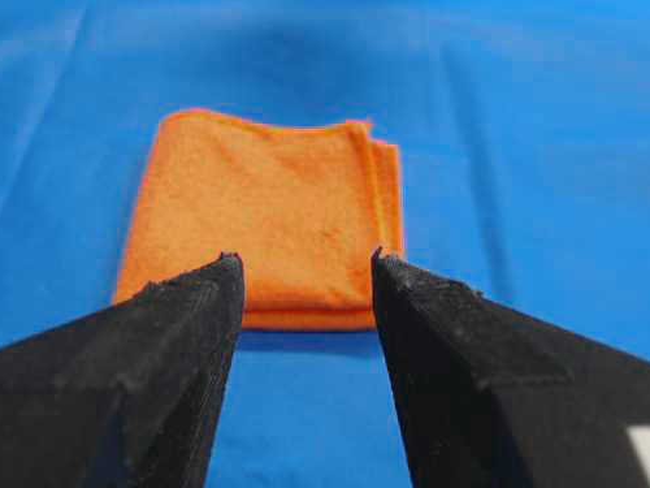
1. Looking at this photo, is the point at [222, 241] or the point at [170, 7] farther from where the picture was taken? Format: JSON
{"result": "point at [170, 7]"}
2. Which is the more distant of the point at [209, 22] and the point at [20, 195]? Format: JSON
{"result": "point at [209, 22]"}
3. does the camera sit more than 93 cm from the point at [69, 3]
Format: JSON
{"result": false}
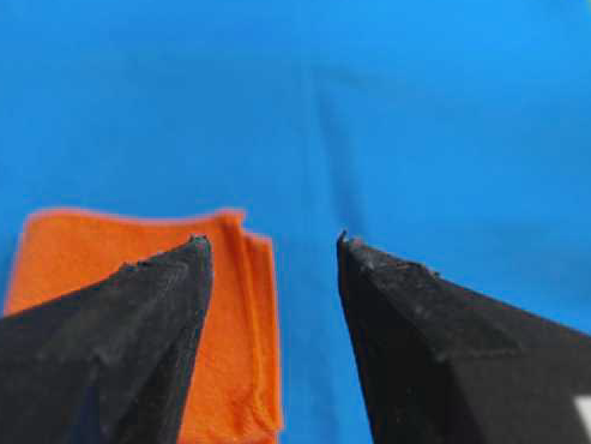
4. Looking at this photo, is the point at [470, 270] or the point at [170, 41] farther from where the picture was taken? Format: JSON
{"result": "point at [170, 41]"}
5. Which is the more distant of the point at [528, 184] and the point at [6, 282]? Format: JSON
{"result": "point at [528, 184]"}
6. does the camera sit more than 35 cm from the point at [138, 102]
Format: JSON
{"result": true}
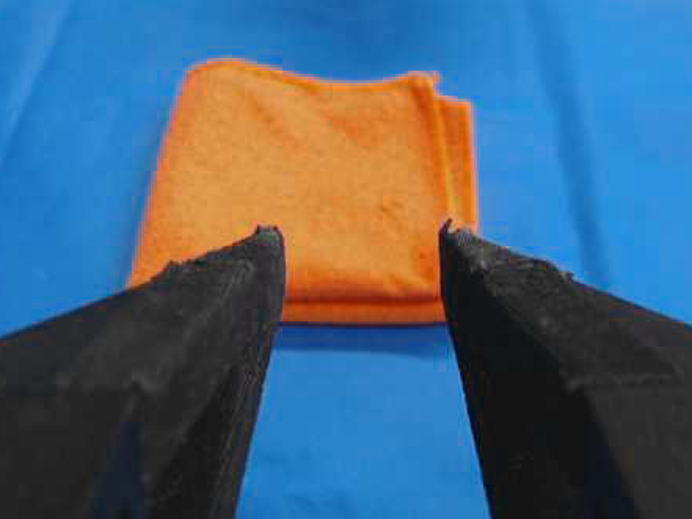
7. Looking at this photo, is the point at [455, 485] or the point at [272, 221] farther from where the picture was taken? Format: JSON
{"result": "point at [272, 221]"}
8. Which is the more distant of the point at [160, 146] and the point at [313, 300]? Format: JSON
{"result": "point at [160, 146]"}
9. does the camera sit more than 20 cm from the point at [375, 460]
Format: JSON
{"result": true}
